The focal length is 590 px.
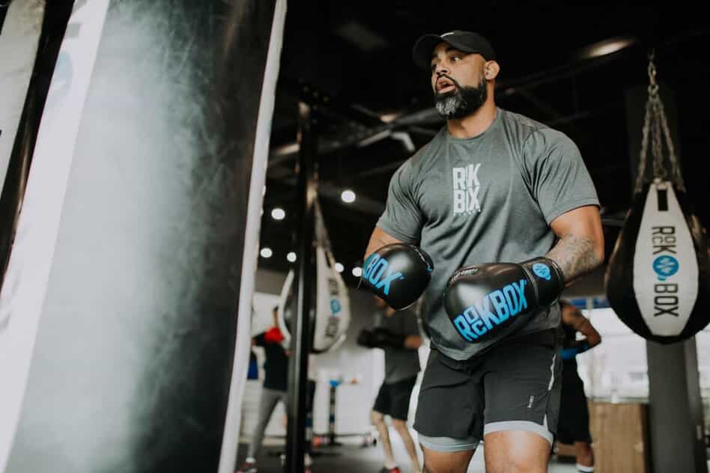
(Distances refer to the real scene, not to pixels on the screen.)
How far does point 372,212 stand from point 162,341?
8559 millimetres

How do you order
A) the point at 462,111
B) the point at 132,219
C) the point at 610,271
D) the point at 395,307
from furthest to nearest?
the point at 610,271 > the point at 462,111 > the point at 395,307 > the point at 132,219

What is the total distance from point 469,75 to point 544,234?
488 millimetres

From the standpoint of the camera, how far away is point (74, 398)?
0.52m

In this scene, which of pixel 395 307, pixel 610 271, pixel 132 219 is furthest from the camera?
pixel 610 271

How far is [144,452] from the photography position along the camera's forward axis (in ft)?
1.78

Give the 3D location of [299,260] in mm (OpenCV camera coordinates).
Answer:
(-385, 165, 4129)

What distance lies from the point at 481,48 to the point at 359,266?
14.9 ft

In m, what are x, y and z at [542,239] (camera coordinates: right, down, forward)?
(0.49, 0.01, 1.53)

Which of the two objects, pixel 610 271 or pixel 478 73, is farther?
pixel 610 271

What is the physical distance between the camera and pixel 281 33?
78cm

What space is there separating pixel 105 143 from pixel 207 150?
10 cm

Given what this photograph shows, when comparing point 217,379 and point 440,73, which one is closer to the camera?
point 217,379

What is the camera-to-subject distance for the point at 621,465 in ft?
15.0

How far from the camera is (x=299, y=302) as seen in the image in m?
4.05

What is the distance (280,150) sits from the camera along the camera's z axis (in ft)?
19.6

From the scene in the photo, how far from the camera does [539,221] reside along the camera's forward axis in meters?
1.51

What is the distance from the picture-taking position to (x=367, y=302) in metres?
12.3

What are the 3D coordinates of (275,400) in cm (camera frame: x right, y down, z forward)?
(-66, 136, 490)

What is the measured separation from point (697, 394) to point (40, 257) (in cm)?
453

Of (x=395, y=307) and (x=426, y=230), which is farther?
(x=426, y=230)

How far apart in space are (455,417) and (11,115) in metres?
1.35

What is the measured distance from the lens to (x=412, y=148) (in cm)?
553
